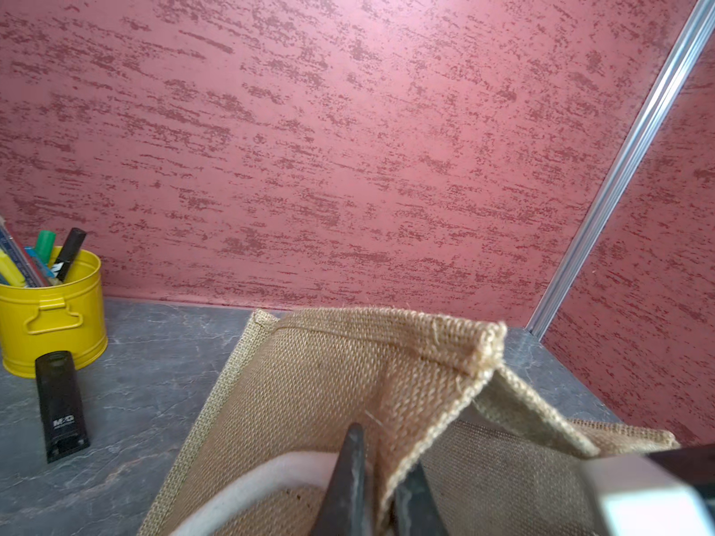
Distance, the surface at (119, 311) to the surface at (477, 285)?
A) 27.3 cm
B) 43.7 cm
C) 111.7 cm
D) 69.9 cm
D) 69.9 cm
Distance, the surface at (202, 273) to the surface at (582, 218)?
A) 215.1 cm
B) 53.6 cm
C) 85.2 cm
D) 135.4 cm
C) 85.2 cm
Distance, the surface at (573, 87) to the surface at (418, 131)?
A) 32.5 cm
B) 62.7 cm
A) 32.5 cm
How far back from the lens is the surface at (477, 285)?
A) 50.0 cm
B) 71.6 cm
B) 71.6 cm
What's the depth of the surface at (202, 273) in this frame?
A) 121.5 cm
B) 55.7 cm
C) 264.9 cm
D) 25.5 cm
B) 55.7 cm
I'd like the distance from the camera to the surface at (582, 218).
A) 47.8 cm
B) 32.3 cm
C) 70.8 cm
C) 70.8 cm
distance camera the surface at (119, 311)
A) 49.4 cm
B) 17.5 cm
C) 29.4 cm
A) 49.4 cm
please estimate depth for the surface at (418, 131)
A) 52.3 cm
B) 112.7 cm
A) 52.3 cm
